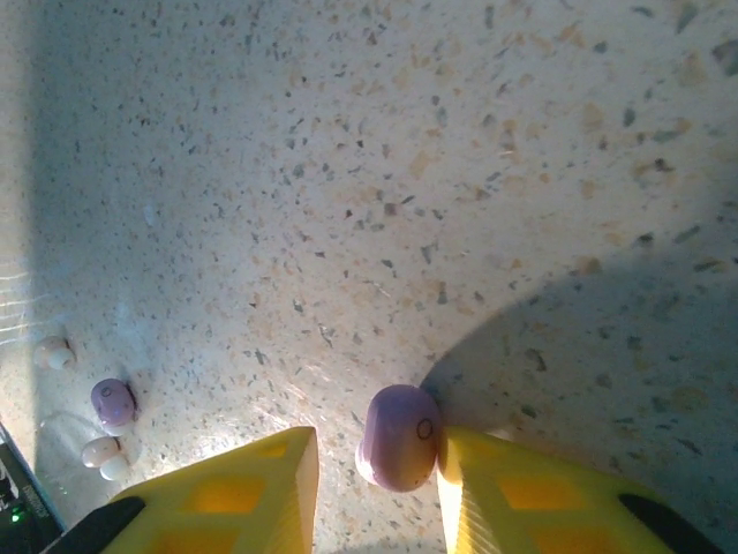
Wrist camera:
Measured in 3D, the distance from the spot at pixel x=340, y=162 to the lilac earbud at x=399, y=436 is 61 millimeters.
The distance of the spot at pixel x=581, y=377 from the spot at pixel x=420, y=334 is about 33 millimeters.
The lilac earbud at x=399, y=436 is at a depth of 90 millimeters.
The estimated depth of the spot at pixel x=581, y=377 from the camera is 77 millimeters.
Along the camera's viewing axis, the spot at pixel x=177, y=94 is 138 millimeters out.
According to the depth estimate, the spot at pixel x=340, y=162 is 102 millimeters from the camera.
